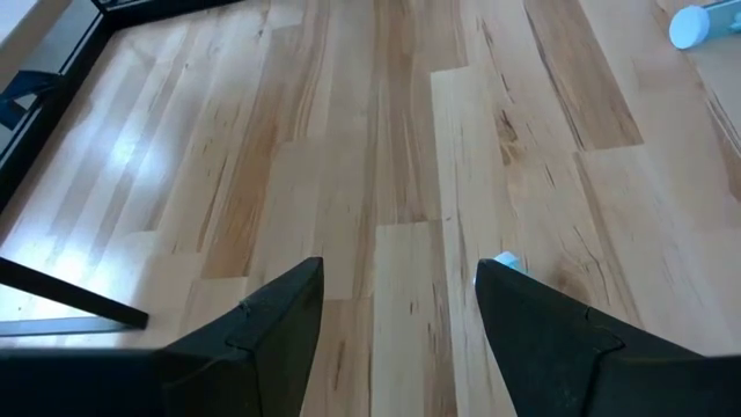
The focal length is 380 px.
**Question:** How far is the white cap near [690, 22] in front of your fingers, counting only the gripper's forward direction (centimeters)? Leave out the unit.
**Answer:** 19.0

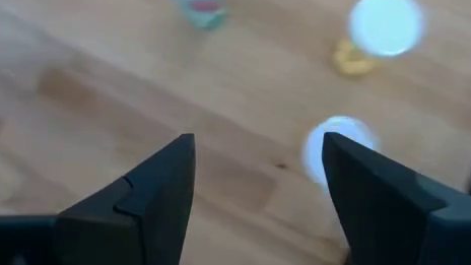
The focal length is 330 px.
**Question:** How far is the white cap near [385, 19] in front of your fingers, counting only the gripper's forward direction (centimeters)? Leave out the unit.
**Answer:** 3.3

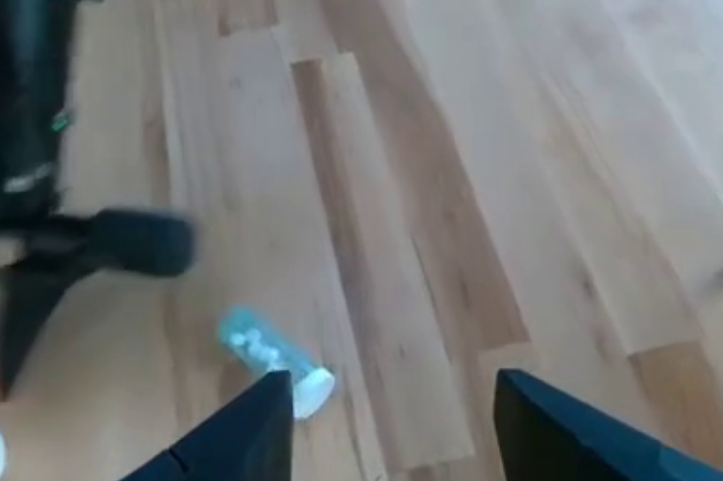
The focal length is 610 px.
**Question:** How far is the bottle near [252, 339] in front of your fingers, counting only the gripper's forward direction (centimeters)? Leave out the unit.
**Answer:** 19.1

